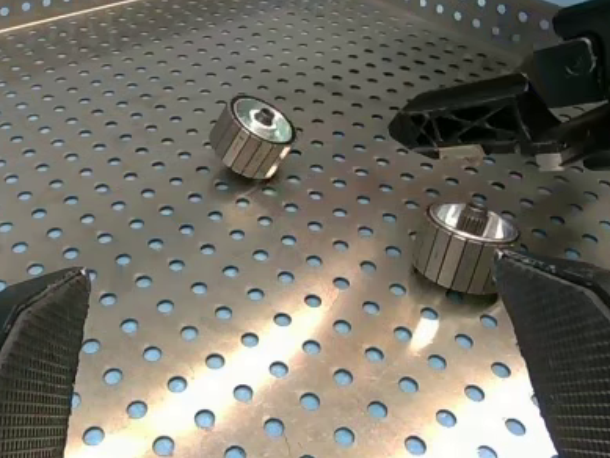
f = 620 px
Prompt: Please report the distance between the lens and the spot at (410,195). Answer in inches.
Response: 12.3 inches, roughly.

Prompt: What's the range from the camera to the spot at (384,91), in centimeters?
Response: Somewhere near 39.1 centimeters.

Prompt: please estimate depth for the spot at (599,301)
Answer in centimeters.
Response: 8.3 centimeters, roughly.

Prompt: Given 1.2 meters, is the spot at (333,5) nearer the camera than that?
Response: yes

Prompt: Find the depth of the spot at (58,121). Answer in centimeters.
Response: The depth is 31.9 centimeters.

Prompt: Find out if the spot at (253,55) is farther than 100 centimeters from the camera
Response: no

